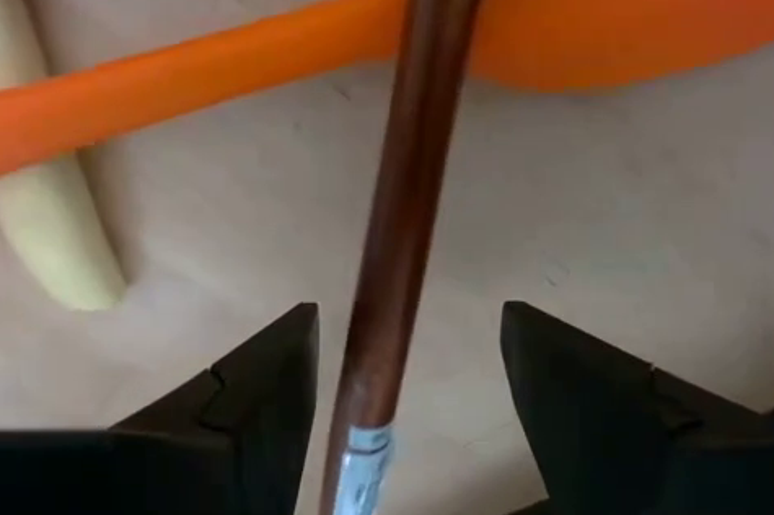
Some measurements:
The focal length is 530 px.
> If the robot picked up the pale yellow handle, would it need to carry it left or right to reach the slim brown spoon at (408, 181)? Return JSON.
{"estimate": "right"}
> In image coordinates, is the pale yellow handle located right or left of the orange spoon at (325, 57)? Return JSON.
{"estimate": "left"}
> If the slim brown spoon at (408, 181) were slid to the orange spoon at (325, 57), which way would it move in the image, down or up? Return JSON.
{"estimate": "up"}
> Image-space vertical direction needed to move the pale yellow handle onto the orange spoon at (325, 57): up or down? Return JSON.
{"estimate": "up"}
